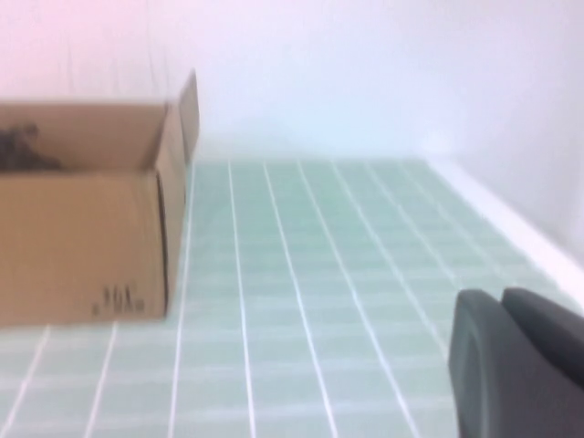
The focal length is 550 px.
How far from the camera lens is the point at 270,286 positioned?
471 millimetres

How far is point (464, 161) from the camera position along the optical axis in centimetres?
77.5

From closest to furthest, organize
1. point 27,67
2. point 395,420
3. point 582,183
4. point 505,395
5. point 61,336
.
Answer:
1. point 505,395
2. point 395,420
3. point 61,336
4. point 27,67
5. point 582,183

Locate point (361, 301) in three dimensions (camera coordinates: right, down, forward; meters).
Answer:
(0.059, 0.058, 0.455)

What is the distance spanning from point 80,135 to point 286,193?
0.23m

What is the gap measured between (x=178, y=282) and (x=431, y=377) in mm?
221

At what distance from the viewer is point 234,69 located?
0.69 m

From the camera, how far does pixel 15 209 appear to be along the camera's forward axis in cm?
36.5

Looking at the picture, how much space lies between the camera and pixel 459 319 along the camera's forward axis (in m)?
0.11

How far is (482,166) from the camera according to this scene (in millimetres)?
781

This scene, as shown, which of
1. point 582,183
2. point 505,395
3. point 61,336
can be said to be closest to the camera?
point 505,395

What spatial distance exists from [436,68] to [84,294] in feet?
1.71

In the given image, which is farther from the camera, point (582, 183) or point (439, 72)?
point (582, 183)

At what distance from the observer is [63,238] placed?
379 millimetres

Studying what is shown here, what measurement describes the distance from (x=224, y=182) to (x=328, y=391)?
0.37m

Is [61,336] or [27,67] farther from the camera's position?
[27,67]

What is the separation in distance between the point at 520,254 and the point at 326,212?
20.0 centimetres

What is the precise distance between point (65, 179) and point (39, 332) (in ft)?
0.40

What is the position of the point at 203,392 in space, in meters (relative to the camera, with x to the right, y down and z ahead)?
(-0.056, 0.105, 0.359)

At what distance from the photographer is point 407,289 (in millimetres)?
474

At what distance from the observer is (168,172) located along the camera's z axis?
0.42 m

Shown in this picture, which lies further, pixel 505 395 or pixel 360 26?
pixel 360 26

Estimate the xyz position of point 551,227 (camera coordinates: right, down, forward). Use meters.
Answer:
(0.395, -0.005, 0.844)
